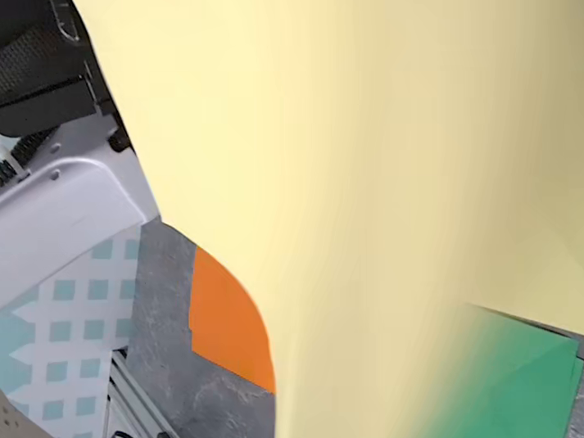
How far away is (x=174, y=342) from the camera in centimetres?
67.5

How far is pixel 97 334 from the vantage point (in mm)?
826

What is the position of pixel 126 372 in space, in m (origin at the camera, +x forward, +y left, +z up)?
(0.802, 0.250, -0.215)

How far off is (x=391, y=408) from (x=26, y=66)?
0.234m

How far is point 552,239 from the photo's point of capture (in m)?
0.308

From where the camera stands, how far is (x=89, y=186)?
294 mm

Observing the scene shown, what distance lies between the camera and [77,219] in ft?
0.988

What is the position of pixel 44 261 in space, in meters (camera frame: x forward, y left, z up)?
(0.305, 0.141, -0.023)

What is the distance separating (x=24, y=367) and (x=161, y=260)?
0.878 feet

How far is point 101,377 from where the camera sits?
2.767 feet

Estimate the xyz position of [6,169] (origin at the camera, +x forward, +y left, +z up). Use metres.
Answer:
(0.294, 0.156, 0.025)

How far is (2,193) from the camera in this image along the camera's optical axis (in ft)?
0.941

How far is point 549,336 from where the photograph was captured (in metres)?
0.304

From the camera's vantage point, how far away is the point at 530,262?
316 mm

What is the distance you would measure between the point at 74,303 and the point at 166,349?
0.194 meters
